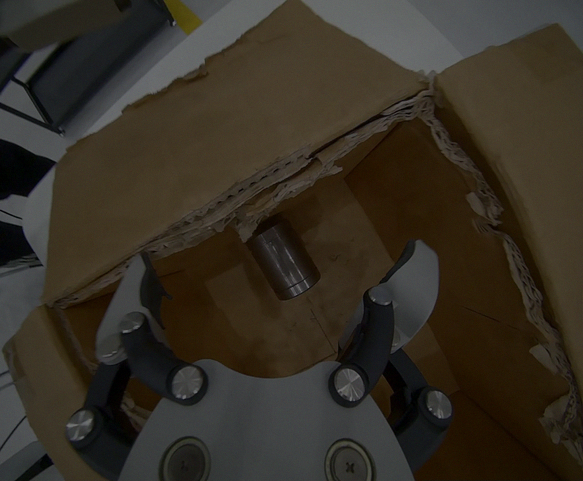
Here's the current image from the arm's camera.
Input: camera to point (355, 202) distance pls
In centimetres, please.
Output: 25.6
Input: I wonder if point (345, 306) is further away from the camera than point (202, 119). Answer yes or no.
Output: Yes.
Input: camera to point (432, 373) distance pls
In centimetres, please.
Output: 26.0
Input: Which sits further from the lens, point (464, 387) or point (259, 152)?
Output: point (464, 387)
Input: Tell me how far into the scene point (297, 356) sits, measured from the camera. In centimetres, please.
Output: 26.7
